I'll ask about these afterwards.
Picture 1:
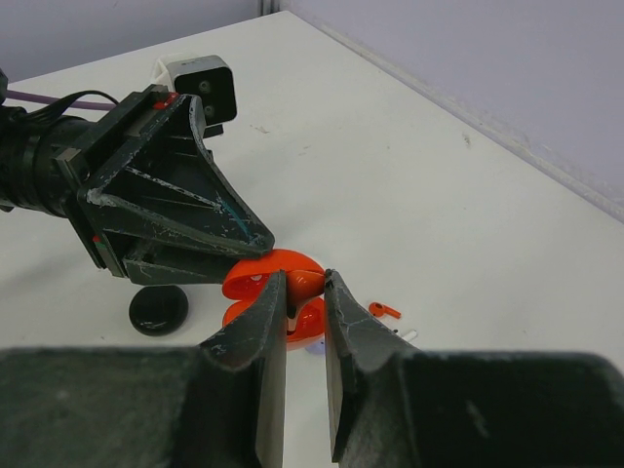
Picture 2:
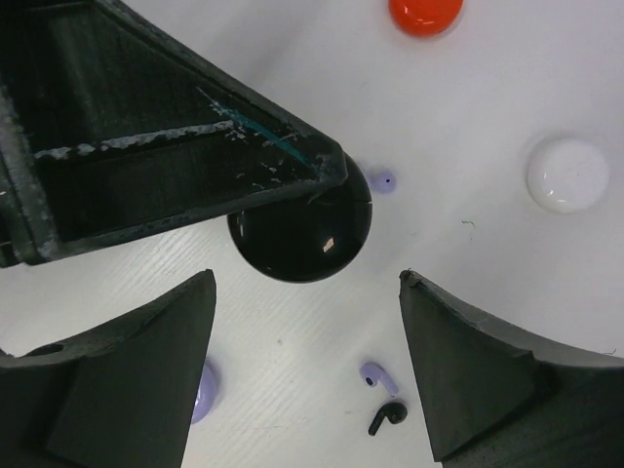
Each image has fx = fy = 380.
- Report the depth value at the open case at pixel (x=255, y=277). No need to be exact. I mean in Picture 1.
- 7 inches
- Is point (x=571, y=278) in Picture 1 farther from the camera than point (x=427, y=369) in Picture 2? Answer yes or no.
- Yes
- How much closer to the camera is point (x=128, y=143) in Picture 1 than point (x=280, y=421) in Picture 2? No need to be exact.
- 4 inches
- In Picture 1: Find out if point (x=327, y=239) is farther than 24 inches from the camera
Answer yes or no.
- No
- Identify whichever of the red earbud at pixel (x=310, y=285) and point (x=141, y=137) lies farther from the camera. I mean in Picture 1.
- Point (x=141, y=137)
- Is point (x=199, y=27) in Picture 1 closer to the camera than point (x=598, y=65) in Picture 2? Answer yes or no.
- No
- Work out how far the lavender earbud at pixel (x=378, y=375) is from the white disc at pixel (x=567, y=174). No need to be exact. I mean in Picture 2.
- 7 inches
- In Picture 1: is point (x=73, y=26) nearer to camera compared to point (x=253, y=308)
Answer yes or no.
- No
